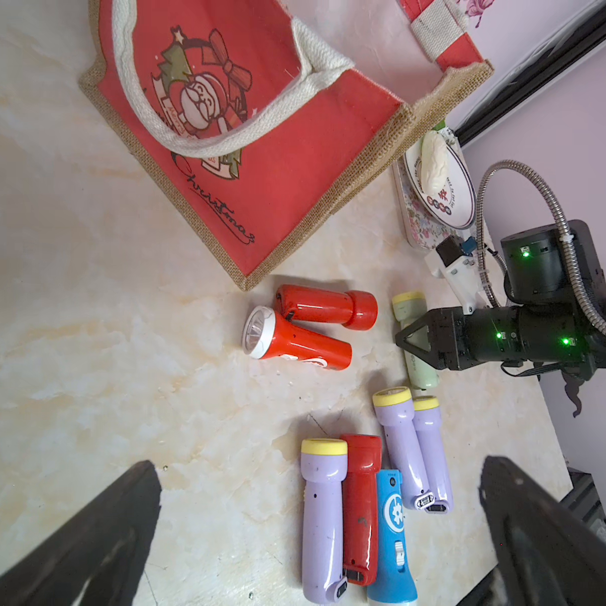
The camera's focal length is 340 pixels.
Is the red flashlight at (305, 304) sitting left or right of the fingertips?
Left!
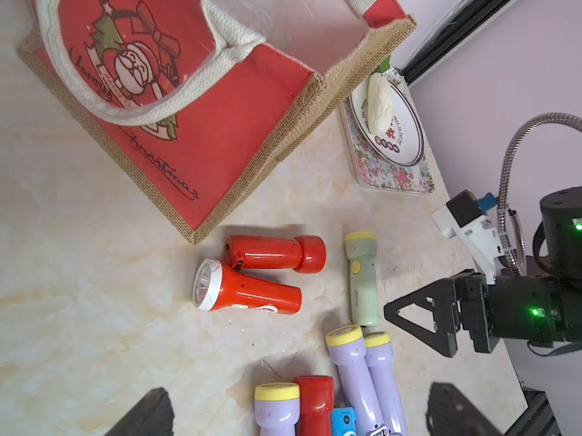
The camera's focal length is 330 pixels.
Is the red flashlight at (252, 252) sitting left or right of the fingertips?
Left!
